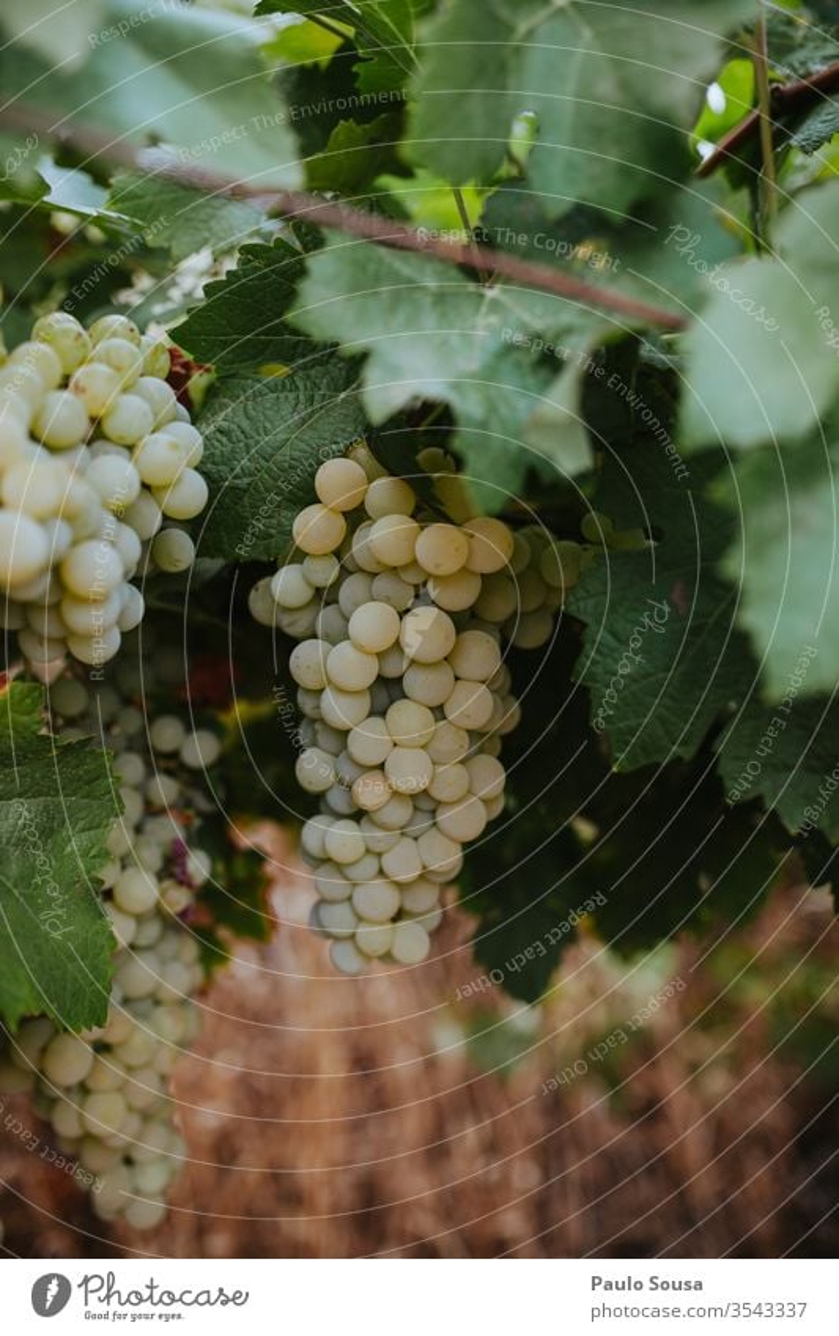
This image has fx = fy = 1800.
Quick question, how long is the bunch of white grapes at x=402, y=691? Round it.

0.16 metres

